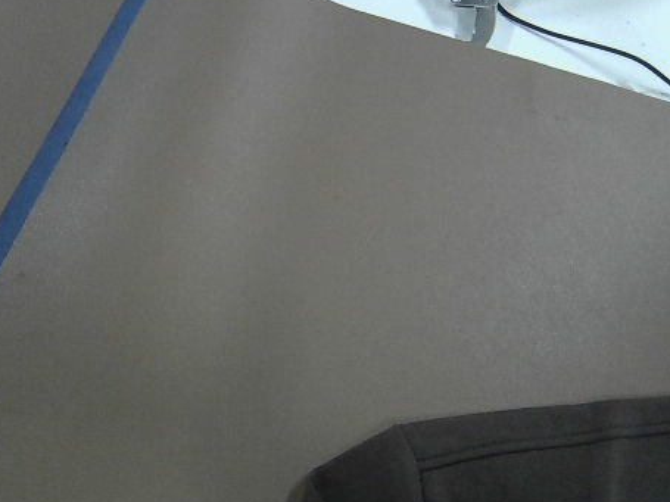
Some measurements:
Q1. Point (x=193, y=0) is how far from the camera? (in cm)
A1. 34.3 cm

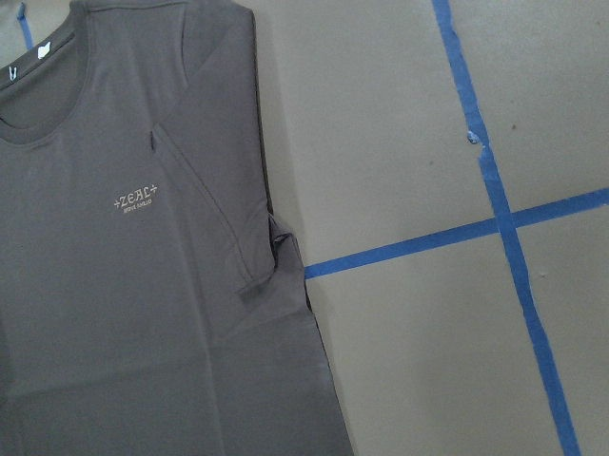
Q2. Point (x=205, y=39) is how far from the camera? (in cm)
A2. 37.5 cm

